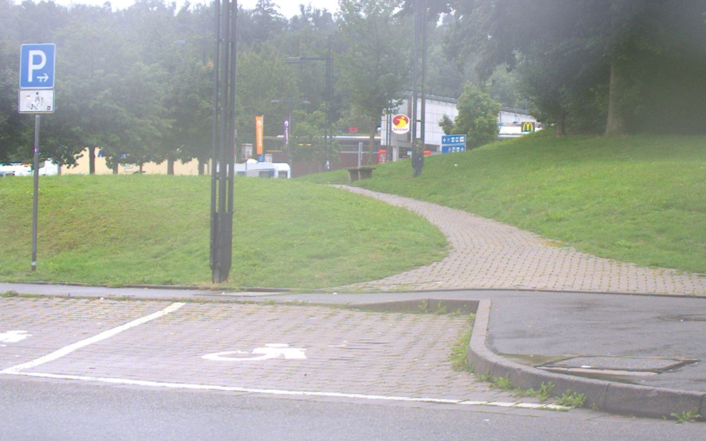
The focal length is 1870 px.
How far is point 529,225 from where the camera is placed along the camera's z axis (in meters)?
31.0

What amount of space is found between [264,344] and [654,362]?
13.9 feet

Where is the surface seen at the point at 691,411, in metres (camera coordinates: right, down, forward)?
(2.04, 1.14, 11.28)

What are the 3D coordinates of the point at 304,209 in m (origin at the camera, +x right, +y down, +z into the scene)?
(-0.72, -0.17, 27.99)

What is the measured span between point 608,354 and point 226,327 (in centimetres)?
521

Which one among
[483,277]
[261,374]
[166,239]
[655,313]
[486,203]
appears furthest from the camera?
[486,203]

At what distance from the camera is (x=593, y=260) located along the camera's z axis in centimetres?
2423

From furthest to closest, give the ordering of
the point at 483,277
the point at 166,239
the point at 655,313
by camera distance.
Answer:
1. the point at 166,239
2. the point at 483,277
3. the point at 655,313

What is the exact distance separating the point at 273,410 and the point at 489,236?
53.1ft

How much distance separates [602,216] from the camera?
29776 mm

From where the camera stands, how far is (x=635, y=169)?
1394 inches

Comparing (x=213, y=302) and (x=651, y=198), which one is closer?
(x=213, y=302)

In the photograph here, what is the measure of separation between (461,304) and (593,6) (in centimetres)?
3382

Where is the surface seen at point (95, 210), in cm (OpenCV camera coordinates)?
(-404, -16, 2948)

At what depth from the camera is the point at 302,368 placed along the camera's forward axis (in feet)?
48.7

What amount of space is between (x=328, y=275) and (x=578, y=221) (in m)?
7.23

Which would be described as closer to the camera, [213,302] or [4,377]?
[4,377]

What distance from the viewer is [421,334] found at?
1741 cm

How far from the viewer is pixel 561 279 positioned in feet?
71.8

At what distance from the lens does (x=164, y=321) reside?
19040mm

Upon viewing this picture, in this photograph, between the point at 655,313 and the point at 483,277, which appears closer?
the point at 655,313

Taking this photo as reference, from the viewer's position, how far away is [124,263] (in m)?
26.0

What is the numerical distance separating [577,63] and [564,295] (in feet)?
97.0
